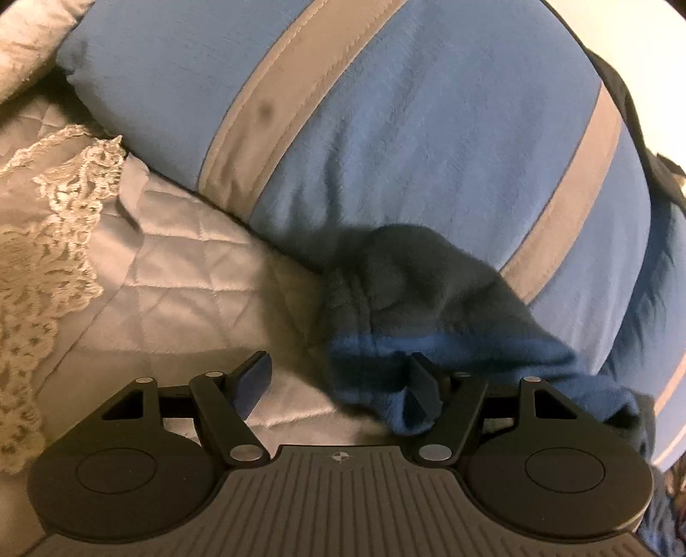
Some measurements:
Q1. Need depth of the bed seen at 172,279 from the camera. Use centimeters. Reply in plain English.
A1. That's 13.9 cm.

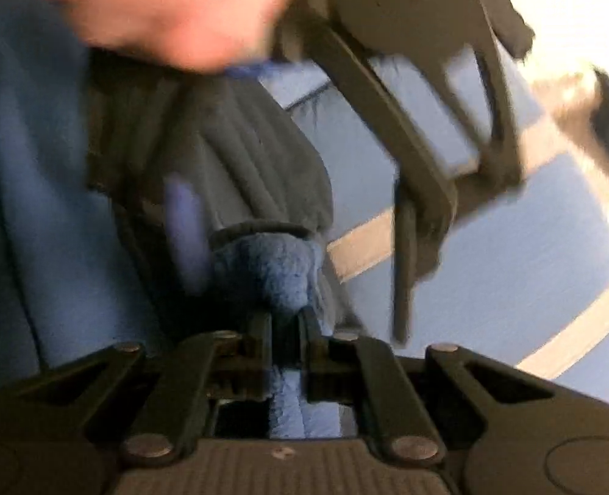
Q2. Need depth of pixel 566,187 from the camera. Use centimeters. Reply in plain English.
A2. That's 45.2 cm.

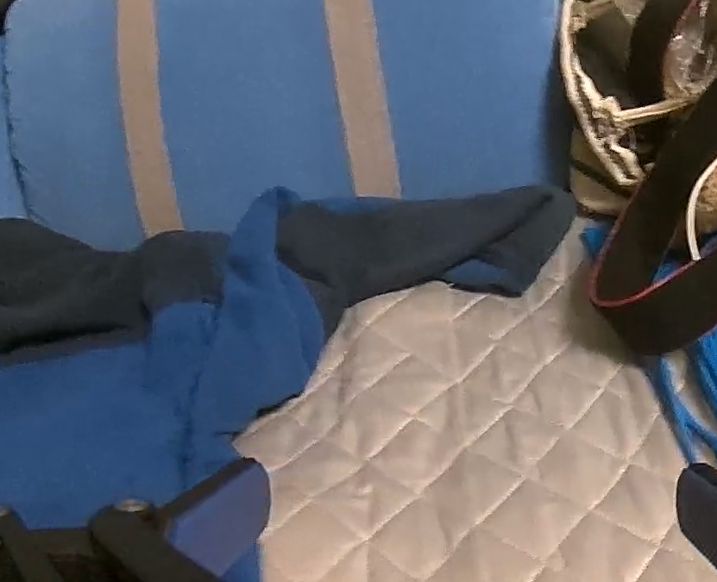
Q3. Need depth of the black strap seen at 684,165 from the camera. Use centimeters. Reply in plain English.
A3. That's 44.2 cm.

